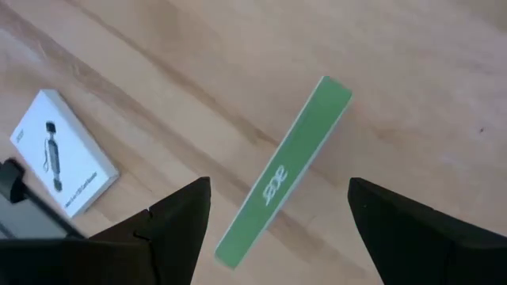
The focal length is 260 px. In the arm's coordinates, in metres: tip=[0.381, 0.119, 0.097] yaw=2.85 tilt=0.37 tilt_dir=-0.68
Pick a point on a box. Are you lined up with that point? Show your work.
Box: pixel (67, 161)
Going straight down, the gripper lands at: (290, 171)
Gap right in the picture ≈ -0.238 m
Gap up in the picture ≈ -0.033 m (measured in the arm's xy plane; from this camera angle, the point appears above the landing spot)
Picture right, in the arm's axes = (cos(yaw), sin(yaw)) = (cos(2.85), sin(2.85)) = (-0.958, 0.287)
Picture up, in the arm's axes = (-sin(yaw), cos(yaw)) = (-0.287, -0.958)
Move = gap right × picture right + gap up × picture up = -0.238 × (-0.958, 0.287) + (-0.033) × (-0.287, -0.958) = (0.237, -0.037) m
Goal = tip + move = (0.381, 0.119) + (0.237, -0.037) = (0.618, 0.082) m
Distance to move = √(0.237² + (-0.037)²) = 0.240 m
Lined up (within 0.02 m)? 0.240 ≥ 0.02, so no
